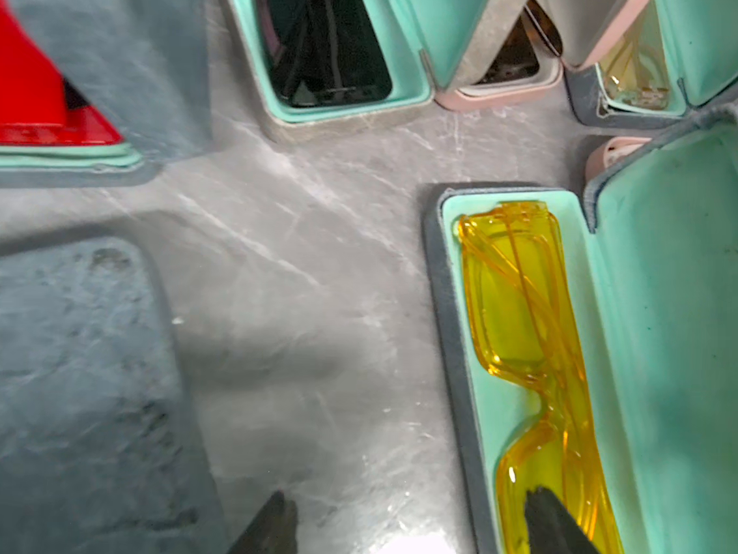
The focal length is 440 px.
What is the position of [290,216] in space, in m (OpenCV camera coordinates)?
(-0.027, -0.021, 0.161)

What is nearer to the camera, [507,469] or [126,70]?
[126,70]

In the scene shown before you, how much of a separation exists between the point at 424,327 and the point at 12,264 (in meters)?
0.118

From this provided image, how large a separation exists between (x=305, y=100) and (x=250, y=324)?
7.6 cm

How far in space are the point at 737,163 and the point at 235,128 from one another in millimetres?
164

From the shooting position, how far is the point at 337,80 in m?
0.159

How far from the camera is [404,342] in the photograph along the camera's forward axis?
0.164 meters

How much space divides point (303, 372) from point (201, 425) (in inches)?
1.28

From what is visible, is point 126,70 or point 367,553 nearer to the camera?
point 126,70

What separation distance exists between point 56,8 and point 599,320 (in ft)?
0.595

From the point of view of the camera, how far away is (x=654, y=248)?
15.3cm

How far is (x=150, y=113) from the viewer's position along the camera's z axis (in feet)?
0.357

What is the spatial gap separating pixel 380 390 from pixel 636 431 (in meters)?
0.102

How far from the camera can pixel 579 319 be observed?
172 mm

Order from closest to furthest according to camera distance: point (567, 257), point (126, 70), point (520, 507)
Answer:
point (126, 70)
point (520, 507)
point (567, 257)

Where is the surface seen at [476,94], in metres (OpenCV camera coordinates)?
(0.045, -0.072, 0.176)

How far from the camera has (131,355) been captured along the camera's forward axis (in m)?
0.112

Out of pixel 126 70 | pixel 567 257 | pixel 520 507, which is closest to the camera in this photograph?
pixel 126 70

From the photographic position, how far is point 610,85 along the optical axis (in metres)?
0.191

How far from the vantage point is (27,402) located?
0.348ft

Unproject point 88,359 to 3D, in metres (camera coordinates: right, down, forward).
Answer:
(-0.063, 0.017, 0.110)

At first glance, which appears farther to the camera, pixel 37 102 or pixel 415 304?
pixel 415 304

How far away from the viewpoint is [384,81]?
165mm
